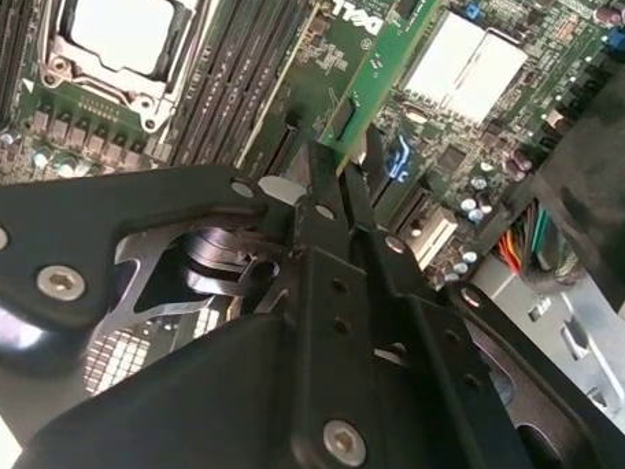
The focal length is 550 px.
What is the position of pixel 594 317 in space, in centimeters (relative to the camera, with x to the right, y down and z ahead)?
(12.2, 3.6, 24.1)

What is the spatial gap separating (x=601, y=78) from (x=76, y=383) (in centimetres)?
27.4

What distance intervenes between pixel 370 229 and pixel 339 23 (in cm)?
15.7

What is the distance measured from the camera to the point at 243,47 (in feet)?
0.858

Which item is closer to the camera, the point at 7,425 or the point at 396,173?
the point at 7,425

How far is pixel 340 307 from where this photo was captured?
3.58 inches

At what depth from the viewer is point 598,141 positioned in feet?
0.779

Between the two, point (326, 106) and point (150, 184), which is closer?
point (150, 184)

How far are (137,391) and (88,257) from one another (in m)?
0.022

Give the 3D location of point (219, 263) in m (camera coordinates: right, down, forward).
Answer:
(-0.020, 0.006, 0.115)

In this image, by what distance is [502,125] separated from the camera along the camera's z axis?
28.4 centimetres

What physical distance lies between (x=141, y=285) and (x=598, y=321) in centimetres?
20.8

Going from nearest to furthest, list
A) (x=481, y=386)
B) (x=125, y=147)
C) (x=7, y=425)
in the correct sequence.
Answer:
(x=7, y=425) < (x=481, y=386) < (x=125, y=147)

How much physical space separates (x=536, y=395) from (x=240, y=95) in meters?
0.213

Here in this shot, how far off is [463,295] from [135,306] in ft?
0.239

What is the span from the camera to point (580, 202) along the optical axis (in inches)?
9.28

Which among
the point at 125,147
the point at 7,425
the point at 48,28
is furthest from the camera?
the point at 125,147

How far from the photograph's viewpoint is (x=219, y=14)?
9.97 inches

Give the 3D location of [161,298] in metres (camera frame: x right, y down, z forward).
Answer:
(-0.030, 0.012, 0.106)

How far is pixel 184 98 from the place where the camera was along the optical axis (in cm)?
27.9

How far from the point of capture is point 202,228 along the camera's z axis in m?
0.108

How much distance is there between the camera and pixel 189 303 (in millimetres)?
110
